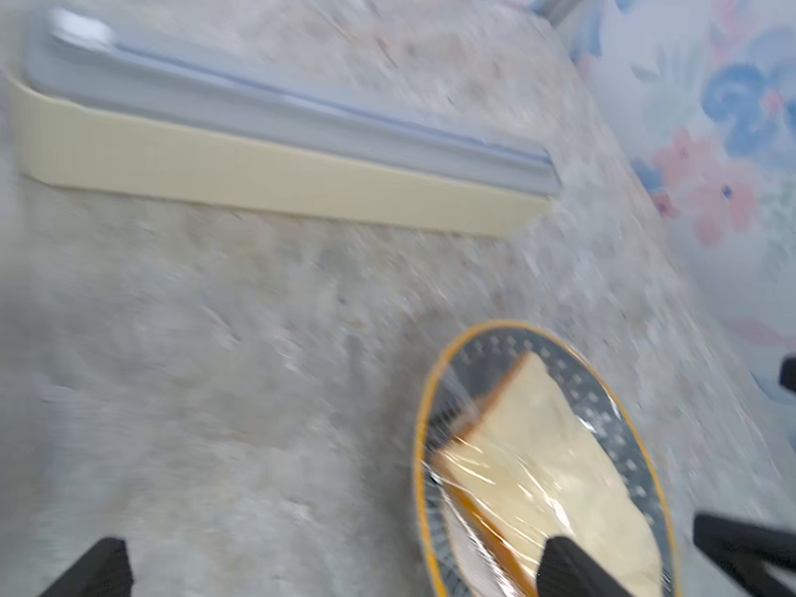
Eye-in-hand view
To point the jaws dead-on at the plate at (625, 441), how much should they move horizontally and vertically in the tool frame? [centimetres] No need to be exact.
20 to the right, 15 down
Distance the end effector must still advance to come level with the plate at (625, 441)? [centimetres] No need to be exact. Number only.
18
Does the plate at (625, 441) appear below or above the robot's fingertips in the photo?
above
